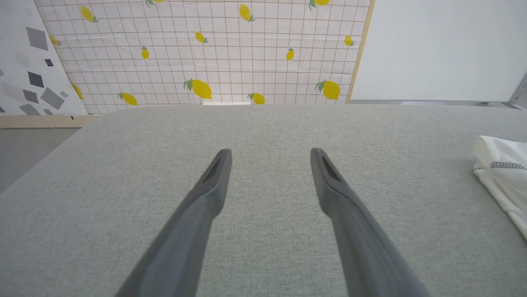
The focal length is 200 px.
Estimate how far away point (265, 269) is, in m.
0.165
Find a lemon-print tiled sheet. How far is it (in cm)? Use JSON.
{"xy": [162, 53], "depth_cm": 82.2}
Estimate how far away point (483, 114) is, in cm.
41.1
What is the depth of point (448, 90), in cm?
113.4
